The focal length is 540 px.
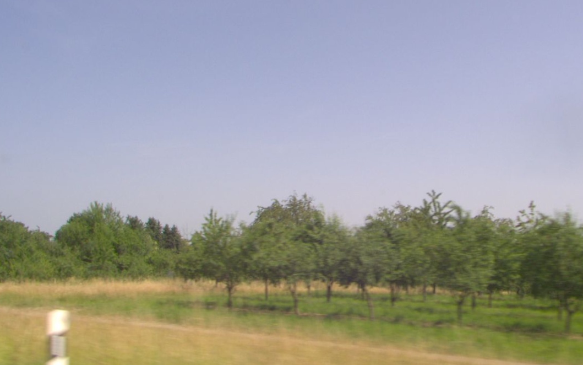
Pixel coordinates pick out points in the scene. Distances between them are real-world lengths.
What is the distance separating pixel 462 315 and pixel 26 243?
64.8 metres

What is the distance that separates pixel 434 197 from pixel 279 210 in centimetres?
2311

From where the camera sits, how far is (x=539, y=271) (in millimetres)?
19523

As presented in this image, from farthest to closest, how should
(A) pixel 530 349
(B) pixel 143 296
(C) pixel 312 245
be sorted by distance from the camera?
(B) pixel 143 296 > (C) pixel 312 245 > (A) pixel 530 349

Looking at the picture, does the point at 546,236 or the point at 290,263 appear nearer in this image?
the point at 546,236

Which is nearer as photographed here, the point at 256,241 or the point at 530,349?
the point at 530,349

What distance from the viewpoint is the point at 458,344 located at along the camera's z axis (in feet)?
58.6

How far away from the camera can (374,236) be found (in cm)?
2454

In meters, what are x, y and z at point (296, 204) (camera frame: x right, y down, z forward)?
(0.67, 2.43, 62.73)

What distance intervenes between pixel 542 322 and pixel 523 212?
21.7m

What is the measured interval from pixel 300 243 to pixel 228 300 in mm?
6316

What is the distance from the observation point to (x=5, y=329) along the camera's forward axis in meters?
9.68

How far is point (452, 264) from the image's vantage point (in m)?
22.0

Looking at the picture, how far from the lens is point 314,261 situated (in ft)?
78.0

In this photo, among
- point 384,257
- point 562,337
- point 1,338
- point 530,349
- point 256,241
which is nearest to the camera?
point 1,338

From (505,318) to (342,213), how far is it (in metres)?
11.2

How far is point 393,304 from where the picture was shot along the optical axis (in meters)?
28.3

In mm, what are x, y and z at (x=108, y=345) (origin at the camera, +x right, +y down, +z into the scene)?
(-2482, 2133, 7428)

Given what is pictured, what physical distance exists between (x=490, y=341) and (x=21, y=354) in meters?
14.8

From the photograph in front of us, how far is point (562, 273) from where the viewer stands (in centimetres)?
1951

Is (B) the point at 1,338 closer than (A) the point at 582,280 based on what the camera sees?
Yes

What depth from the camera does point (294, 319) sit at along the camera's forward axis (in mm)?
23014

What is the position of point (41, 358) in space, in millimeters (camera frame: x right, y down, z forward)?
(-3631, 2480, 8027)
